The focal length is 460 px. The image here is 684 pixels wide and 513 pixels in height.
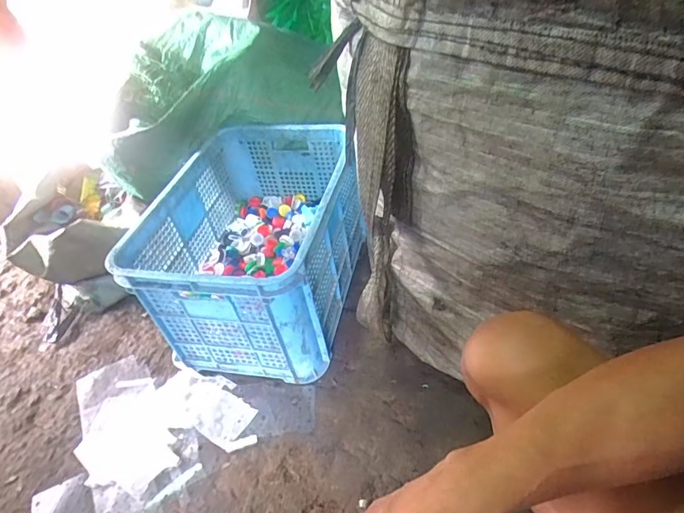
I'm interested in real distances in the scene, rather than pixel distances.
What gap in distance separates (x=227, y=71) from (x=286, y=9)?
558 mm

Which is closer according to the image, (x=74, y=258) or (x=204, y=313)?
(x=204, y=313)

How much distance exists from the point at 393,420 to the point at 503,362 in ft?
1.638

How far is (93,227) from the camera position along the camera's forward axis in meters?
1.053

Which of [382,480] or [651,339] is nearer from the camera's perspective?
[651,339]

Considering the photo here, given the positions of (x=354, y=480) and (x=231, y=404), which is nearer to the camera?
(x=354, y=480)

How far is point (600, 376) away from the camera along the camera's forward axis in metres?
0.340

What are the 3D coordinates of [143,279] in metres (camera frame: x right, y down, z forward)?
(-0.324, 0.037, 0.770)

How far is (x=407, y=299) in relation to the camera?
32.28 inches

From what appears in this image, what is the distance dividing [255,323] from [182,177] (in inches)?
14.94

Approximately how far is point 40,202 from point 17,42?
1069 millimetres

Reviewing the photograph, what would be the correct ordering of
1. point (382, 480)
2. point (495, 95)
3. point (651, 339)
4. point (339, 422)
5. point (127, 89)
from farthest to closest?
point (127, 89) → point (339, 422) → point (382, 480) → point (651, 339) → point (495, 95)

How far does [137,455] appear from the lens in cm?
85.8

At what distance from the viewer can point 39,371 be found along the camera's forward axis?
1.029 m

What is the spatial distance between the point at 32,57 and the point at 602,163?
80.10 inches

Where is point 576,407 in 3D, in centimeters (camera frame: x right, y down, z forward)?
(17.4, 11.2, 32.8)

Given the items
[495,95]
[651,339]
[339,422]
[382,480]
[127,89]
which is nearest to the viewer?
[495,95]

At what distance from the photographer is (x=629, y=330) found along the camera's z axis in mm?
518

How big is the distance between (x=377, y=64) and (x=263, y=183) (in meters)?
0.690

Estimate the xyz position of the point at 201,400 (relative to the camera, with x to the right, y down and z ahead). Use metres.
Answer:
(-0.277, 0.287, 0.929)

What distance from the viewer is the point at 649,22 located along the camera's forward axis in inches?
11.56

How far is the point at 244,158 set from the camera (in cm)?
113.5

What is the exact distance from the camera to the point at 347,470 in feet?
2.619
